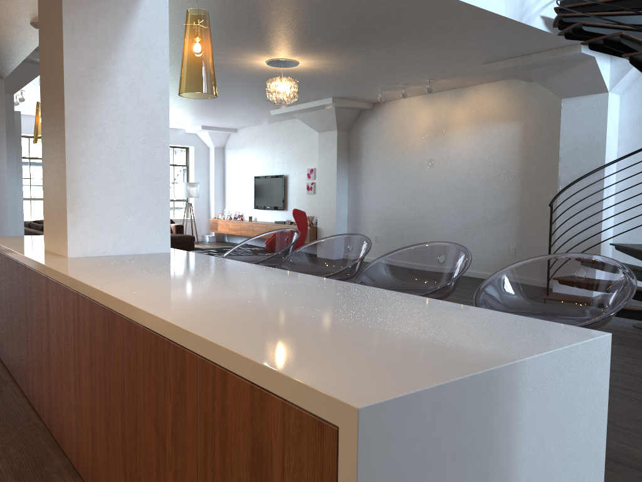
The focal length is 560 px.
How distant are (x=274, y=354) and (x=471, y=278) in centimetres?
775

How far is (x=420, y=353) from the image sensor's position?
1.26 meters

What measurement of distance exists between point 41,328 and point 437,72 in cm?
644

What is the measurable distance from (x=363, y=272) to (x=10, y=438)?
6.38 feet

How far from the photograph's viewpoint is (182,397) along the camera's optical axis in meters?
1.50

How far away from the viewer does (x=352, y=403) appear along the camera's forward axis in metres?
0.95

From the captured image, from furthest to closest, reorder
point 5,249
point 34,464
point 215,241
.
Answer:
1. point 215,241
2. point 5,249
3. point 34,464

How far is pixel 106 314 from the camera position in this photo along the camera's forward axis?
201 centimetres

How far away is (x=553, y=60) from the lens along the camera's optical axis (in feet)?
22.0

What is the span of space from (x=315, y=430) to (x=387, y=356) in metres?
0.27

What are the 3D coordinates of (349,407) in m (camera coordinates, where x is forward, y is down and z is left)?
(0.94, 0.28, -0.05)

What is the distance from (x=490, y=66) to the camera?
726 centimetres

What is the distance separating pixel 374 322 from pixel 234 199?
1351cm

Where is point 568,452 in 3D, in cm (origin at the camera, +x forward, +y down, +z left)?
(137, 52, -61)

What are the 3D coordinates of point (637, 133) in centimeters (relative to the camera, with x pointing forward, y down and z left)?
(681, -131, -388)

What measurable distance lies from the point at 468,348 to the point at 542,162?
719 cm

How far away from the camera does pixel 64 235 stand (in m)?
3.14

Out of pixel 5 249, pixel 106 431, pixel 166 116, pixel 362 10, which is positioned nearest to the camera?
pixel 106 431

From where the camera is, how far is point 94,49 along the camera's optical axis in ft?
10.2

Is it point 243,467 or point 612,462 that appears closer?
point 243,467

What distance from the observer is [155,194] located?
3.38m

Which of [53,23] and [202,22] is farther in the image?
[53,23]

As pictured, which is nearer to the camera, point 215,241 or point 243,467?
point 243,467
